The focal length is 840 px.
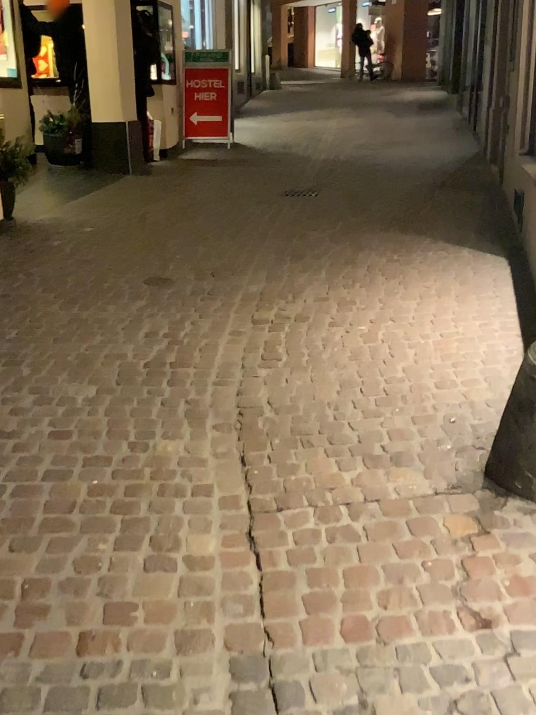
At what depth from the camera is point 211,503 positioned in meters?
2.66

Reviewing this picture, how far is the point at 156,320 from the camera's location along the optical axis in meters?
4.35

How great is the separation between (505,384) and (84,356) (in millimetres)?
1856

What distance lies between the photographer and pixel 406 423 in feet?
10.1

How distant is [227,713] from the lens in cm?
180

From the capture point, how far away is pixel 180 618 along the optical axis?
6.93 feet

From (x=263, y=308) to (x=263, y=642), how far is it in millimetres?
2672

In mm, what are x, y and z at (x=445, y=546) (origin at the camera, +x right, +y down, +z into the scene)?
(504, 536, 2369)

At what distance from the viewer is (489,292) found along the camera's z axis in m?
4.48

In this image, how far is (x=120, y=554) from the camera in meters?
2.38

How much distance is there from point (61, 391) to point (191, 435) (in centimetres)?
69

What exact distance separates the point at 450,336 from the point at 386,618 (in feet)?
6.69

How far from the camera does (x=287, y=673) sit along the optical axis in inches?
75.4

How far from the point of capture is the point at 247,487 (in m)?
2.76

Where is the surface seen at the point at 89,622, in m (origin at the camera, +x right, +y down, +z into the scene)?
(-0.45, 0.67, 2.08)

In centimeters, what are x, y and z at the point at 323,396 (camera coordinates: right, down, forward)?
(22, 16, 340)
